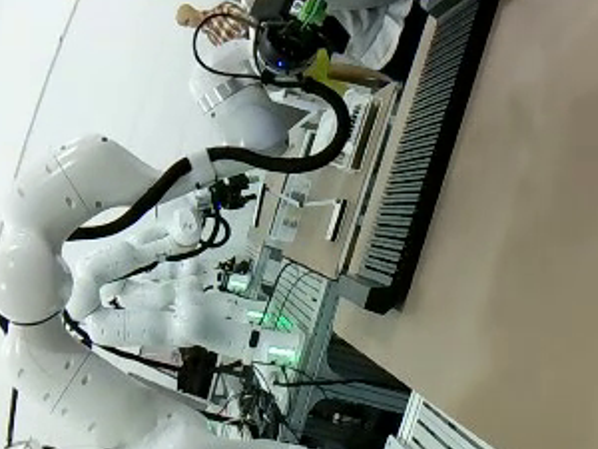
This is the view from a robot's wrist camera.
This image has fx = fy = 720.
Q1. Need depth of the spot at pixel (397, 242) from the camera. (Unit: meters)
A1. Estimated at 0.924 meters.

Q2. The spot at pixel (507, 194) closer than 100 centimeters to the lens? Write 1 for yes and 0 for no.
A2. 1

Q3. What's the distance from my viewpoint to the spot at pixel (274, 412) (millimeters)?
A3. Approximately 2172 millimeters.

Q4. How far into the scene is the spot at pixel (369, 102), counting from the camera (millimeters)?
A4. Looks like 2278 millimeters.

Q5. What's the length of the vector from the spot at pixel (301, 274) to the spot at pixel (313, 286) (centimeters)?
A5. About 27.6 centimeters, straight-line.

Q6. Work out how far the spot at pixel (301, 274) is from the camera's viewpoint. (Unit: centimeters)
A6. 256.5 centimeters.

